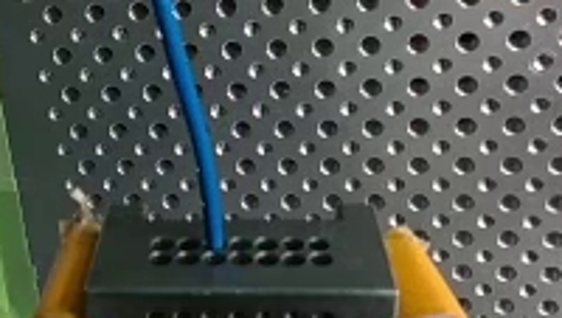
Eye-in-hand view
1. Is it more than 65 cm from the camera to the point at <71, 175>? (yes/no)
No
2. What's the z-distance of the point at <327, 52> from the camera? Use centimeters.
36.9 cm
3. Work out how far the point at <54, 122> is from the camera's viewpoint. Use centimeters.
40.2 cm
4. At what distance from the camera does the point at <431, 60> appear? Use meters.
0.363 m
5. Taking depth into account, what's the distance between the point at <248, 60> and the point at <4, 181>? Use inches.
5.8 in
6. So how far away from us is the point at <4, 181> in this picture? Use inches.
16.7 in
